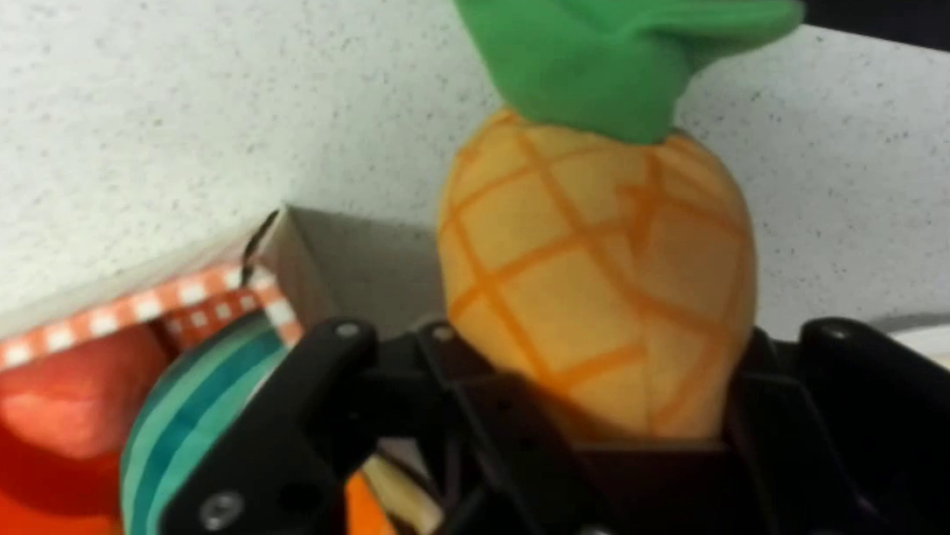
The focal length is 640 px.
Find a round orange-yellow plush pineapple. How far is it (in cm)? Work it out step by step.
Position in the image: (597, 247)
Edges: (441, 261), (753, 303)
Size in pixels = sqrt((753 - 441)^2 + (303 - 261)^2) = 315 px
Physical size ≈ 5.8 cm
Distance = focal length * physical size / size in pixels = 640 * 5.8 / 315 = 11.8 cm
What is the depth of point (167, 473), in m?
0.17
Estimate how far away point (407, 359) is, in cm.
11.6
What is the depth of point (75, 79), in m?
0.21
